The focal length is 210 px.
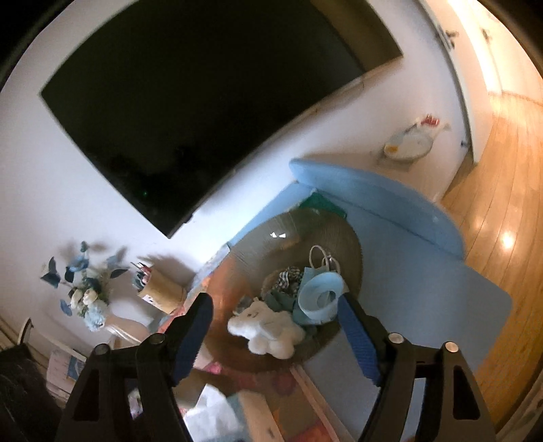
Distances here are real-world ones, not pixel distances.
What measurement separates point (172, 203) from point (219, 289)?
203mm

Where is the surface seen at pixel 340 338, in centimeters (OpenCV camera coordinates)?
(8.8, 12.7, 24.5)

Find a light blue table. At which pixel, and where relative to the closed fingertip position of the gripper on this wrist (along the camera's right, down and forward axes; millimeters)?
[424,272], offset (202, 5, 98)

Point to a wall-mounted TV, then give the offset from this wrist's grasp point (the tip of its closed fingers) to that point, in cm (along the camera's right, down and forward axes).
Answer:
(204, 102), offset (-13.9, -31.1, 20.2)

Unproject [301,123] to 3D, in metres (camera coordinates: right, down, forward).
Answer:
(0.076, -0.331, 0.519)

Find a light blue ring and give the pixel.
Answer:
(321,298)

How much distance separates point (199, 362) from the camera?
0.33 metres

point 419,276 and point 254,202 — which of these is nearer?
point 419,276

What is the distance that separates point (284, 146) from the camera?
21.08 inches

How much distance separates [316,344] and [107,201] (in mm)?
557

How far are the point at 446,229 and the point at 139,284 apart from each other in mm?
679

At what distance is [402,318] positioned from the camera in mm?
212

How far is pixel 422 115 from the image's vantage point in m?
0.69

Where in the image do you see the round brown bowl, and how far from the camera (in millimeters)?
(343,228), 275 millimeters

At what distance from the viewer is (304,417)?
18.9cm

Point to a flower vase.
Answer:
(88, 292)

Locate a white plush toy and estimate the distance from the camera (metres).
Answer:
(268, 326), 0.251 metres

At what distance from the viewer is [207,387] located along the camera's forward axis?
0.21 m

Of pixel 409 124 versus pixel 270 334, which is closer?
pixel 270 334

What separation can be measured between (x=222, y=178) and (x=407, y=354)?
1.403 ft

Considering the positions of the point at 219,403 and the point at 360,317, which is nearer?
the point at 360,317

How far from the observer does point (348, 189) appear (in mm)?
357

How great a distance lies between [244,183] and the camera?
541 mm
